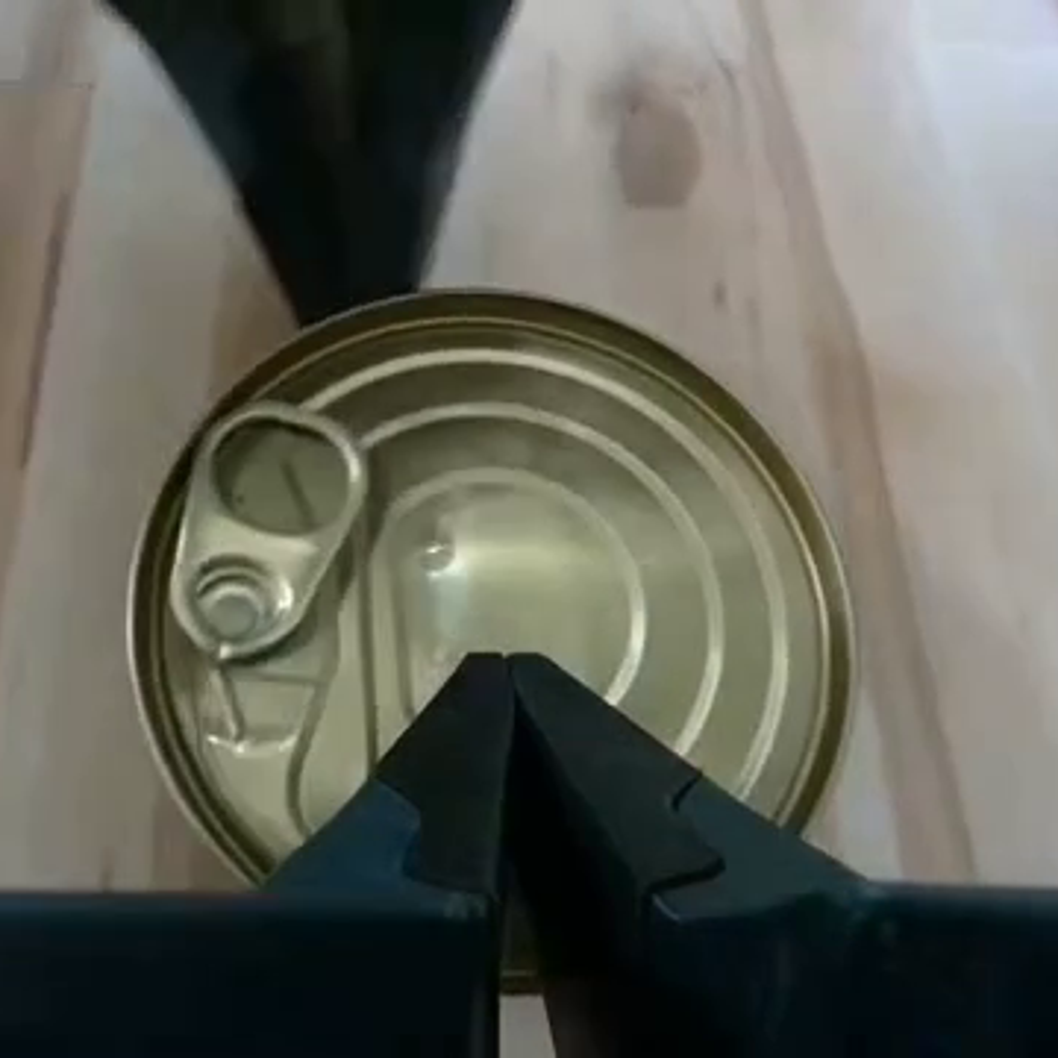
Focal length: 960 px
- If you covered the half of the photo that does show the silver pull-tab tin at (248, 568), which half would stay visible, left or right?
- Right.
- Which vertical line of a 3x3 composition grid lies farther from the silver pull-tab tin at (248, 568): right or left?
- Right.
